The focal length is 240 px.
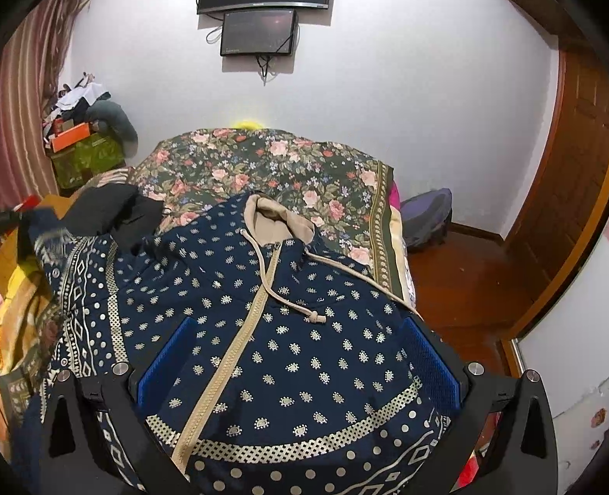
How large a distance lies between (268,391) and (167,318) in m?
0.148

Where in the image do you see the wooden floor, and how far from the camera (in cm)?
(459, 281), 119.3 cm

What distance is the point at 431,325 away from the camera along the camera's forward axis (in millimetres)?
948

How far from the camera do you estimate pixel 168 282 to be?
0.266m

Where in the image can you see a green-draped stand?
[87,157]

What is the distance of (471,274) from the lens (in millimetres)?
1248

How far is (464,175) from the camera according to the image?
4.378 feet

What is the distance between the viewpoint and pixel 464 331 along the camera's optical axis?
92.5cm

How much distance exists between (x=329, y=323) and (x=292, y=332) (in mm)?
40

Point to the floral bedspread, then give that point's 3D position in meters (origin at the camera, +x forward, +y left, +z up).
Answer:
(265, 168), at (0.597, 0.100, 0.207)

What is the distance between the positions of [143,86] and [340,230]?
158.6 centimetres

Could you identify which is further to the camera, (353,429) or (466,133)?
(466,133)

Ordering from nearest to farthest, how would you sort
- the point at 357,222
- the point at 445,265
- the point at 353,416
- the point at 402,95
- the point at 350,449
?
the point at 350,449 → the point at 353,416 → the point at 357,222 → the point at 402,95 → the point at 445,265

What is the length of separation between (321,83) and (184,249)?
123.3 centimetres

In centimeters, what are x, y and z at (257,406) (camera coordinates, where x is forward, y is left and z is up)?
(15.7, 3.7, -12.6)

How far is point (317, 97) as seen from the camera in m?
1.137

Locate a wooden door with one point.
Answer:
(567, 157)

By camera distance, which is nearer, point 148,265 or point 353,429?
point 353,429

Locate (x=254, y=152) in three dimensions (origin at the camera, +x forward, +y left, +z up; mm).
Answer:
(620, 138, 266)

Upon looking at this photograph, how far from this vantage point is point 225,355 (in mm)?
198

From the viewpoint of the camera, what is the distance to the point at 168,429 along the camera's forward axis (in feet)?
0.402
